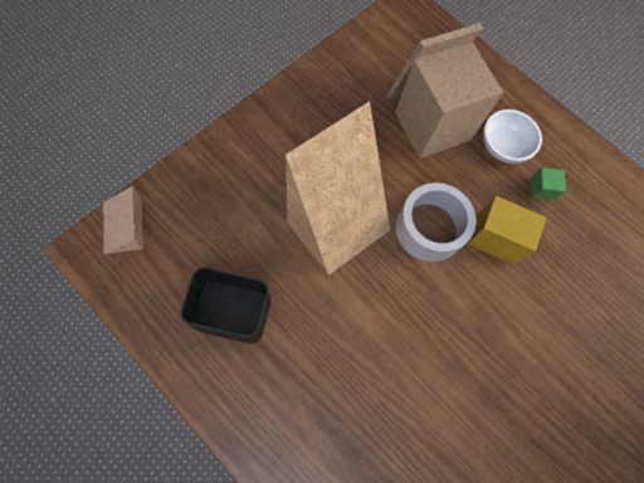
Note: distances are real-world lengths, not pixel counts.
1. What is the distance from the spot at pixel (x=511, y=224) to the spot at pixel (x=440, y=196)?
9.9 cm
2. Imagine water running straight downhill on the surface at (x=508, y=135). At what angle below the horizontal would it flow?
1°
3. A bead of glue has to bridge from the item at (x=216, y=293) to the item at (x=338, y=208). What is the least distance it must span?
8.1 cm
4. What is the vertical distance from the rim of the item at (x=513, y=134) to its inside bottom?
2.4 cm
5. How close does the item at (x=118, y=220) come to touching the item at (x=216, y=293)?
9.7 cm
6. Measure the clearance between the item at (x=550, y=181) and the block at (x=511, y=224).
5.8 cm
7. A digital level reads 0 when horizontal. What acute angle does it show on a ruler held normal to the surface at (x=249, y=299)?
90°
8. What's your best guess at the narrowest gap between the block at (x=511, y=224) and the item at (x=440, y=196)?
0.7 cm
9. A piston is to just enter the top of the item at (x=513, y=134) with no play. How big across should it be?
7.8 cm
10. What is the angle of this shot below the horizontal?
71°
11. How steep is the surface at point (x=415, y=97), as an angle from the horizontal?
90°
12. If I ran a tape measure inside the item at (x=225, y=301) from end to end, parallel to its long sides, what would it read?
8.9 cm
